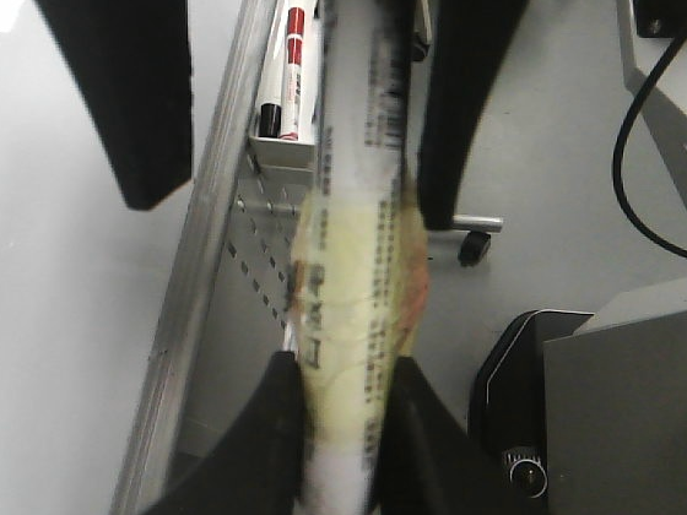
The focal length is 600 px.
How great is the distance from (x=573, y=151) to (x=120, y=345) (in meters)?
1.232

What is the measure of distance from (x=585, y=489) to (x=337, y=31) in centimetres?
80.7

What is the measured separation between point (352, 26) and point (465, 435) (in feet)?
0.200

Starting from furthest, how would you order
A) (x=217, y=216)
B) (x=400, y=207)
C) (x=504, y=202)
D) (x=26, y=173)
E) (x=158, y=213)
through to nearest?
(x=504, y=202)
(x=217, y=216)
(x=158, y=213)
(x=26, y=173)
(x=400, y=207)

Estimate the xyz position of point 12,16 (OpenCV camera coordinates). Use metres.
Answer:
(-0.118, -0.086, 0.215)

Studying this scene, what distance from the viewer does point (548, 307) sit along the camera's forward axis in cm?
116.4

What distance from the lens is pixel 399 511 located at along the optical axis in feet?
0.298

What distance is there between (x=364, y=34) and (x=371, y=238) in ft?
0.098

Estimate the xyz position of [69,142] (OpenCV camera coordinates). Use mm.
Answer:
(-101, -43, 224)

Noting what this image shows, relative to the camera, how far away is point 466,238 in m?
1.187

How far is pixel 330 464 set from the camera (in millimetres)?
99

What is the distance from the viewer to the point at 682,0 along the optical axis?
1.204 ft

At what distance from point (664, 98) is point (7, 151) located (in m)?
0.381

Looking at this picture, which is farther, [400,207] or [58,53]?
[58,53]

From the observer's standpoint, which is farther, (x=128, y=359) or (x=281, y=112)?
(x=281, y=112)

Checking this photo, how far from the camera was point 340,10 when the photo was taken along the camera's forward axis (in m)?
0.087

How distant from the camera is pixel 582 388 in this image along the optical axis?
0.769m

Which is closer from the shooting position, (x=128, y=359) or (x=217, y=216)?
(x=128, y=359)

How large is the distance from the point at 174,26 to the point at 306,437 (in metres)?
0.068

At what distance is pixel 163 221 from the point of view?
0.248 m

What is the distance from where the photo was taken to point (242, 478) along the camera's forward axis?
0.075 m

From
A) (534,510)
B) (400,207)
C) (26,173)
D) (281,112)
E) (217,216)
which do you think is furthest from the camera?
(281,112)

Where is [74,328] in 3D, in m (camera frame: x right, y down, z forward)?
(-0.095, 0.025, 0.217)
